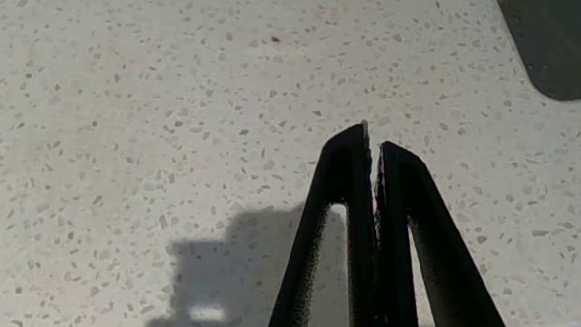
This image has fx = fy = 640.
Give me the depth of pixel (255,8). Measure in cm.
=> I'd say 32.7 cm.
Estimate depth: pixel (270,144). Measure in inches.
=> It's 11.6 in away.
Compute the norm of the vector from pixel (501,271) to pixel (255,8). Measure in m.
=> It's about 0.174 m.
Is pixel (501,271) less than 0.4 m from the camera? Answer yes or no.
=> Yes.
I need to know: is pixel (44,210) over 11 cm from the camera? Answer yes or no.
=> Yes.
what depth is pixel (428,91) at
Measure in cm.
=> 30.7 cm, roughly.
